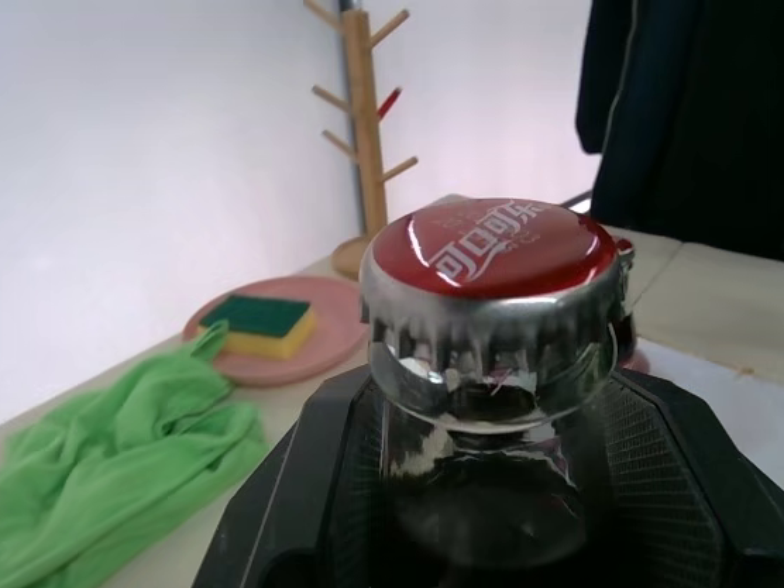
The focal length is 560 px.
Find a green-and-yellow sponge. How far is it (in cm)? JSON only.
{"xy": [267, 327], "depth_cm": 55.4}
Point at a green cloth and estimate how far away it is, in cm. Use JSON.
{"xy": [102, 478], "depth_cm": 38.9}
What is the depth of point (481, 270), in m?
0.065
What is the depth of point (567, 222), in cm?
7.4
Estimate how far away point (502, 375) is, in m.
0.064
